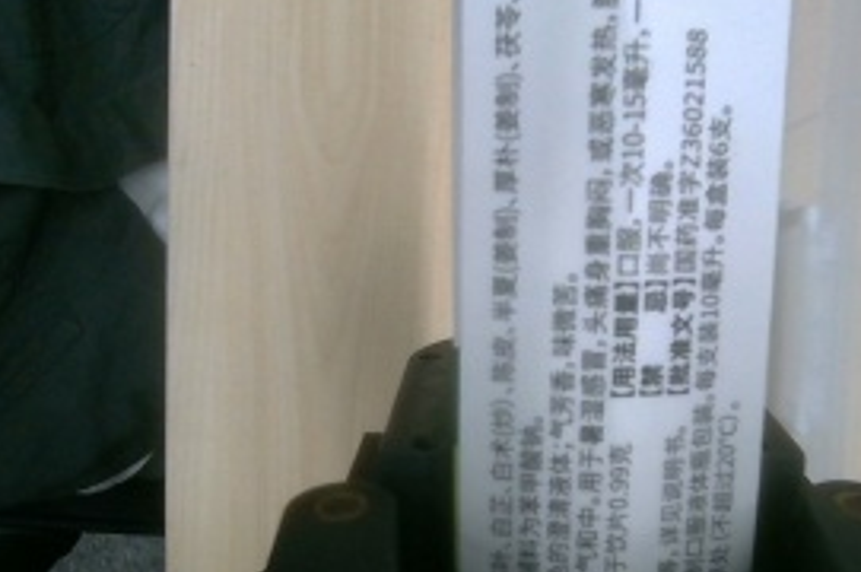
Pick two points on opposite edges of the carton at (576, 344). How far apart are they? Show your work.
True size ≈ 3.1 cm
Endpoints: (455, 343), (766, 348)
Size in the image = sqrt((766 - 455)^2 + (348 - 343)^2) = 311 px
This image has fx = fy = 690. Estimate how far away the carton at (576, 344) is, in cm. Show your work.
Depth = focal length * true size / size in the image = 690 * 3.1 / 311 = 6.9 cm
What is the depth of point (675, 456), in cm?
6.9
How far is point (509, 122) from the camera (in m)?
0.065
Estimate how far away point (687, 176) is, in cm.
6.5
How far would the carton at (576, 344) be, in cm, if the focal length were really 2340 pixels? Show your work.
Depth = focal length * true size / size in the image = 2340 * 3.1 / 311 = 23.3 cm
